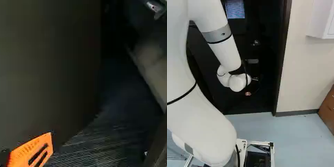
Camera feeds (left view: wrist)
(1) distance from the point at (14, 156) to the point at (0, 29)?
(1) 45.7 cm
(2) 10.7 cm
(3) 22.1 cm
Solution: 1
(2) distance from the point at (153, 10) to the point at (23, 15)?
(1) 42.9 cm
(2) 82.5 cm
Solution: 2
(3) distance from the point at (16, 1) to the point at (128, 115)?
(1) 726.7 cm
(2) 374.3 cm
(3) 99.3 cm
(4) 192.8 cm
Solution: 3
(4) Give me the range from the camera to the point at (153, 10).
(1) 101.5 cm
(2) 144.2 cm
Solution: 1
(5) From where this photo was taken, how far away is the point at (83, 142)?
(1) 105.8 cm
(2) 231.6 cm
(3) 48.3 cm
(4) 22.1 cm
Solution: 1
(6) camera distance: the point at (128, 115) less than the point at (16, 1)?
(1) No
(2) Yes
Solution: 1
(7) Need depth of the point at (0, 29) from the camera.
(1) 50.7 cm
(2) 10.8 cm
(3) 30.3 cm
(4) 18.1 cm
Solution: 1
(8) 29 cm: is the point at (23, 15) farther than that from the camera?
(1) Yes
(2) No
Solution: 1
